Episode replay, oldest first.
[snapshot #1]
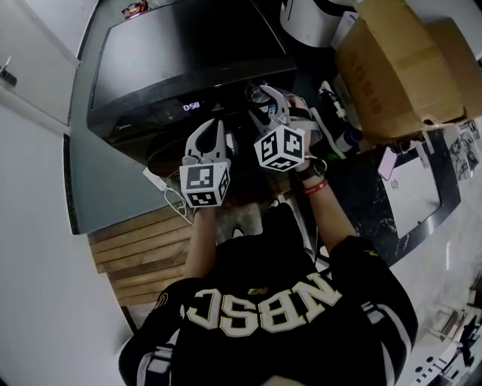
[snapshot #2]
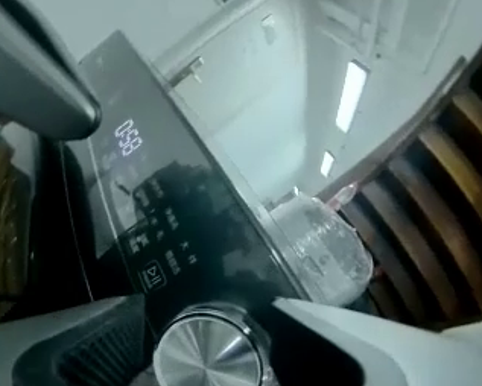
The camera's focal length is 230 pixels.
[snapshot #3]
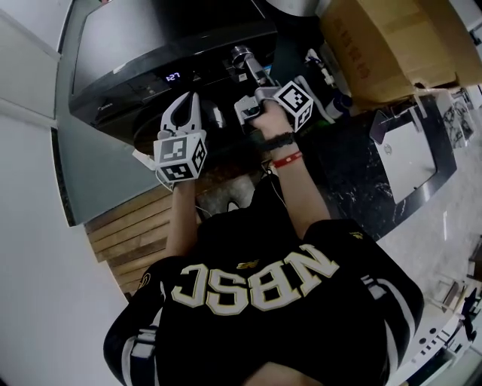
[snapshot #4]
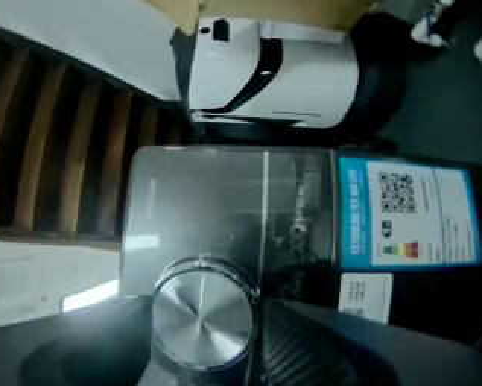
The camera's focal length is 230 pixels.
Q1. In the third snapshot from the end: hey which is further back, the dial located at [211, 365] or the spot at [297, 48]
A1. That would be the spot at [297, 48].

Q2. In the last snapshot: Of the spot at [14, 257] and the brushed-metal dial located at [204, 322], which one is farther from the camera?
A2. The spot at [14, 257] is more distant.

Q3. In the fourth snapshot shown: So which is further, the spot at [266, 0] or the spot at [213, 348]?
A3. Probably the spot at [266, 0].

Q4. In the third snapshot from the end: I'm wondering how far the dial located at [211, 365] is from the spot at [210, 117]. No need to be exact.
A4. It's about 7 feet.

